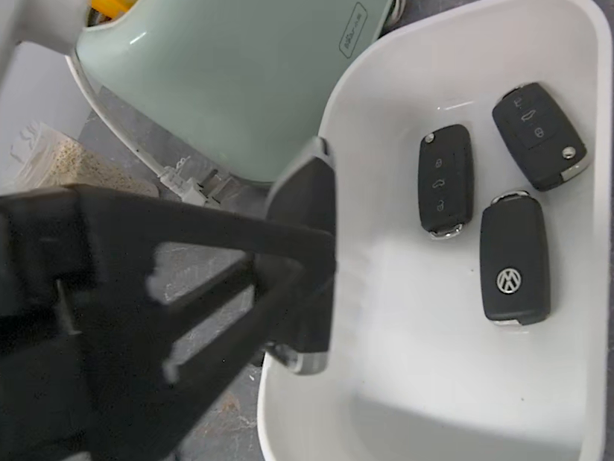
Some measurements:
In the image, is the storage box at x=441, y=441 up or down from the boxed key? Down
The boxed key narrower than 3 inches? Yes
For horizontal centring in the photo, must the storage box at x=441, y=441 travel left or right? Left
